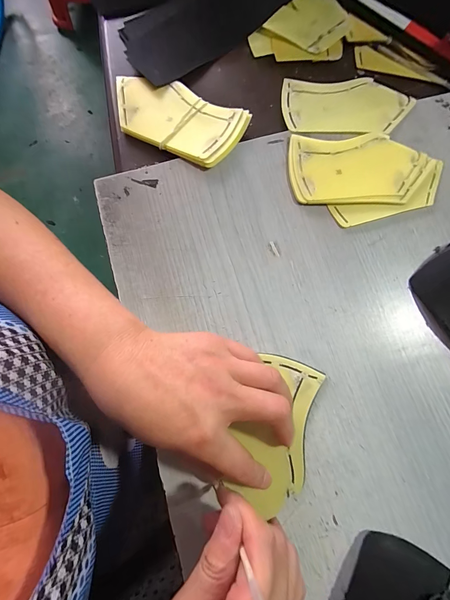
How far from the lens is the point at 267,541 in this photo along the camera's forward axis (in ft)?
0.530

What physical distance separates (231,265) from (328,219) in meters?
0.109

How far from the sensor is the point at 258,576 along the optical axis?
0.492 feet

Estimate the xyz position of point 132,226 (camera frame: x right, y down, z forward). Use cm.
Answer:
(-8.9, -7.1, 27.6)

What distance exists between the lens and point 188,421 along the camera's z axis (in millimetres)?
180

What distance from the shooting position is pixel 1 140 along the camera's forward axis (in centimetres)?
120.3

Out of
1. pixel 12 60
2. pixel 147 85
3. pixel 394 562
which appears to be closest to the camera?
pixel 394 562

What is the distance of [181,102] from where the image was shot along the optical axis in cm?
30.0

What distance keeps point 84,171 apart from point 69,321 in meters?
1.172

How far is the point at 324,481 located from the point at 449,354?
0.524 ft

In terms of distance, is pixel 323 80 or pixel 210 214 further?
pixel 323 80

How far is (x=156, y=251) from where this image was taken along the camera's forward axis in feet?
0.895

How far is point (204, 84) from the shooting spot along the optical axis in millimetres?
325

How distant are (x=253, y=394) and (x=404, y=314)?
0.563 ft

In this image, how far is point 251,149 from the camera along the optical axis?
0.300 m

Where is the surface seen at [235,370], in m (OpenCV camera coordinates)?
(0.007, 0.051, 0.205)

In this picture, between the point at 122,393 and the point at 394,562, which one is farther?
the point at 394,562

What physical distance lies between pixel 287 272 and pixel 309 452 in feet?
0.517

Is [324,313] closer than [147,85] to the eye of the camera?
Yes

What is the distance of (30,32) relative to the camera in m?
1.302

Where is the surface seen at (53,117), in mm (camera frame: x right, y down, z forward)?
(-715, -758, 1183)

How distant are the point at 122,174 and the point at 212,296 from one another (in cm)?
15.7

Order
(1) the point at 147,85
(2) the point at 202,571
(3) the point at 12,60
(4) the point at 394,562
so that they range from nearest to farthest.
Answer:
(2) the point at 202,571
(4) the point at 394,562
(1) the point at 147,85
(3) the point at 12,60
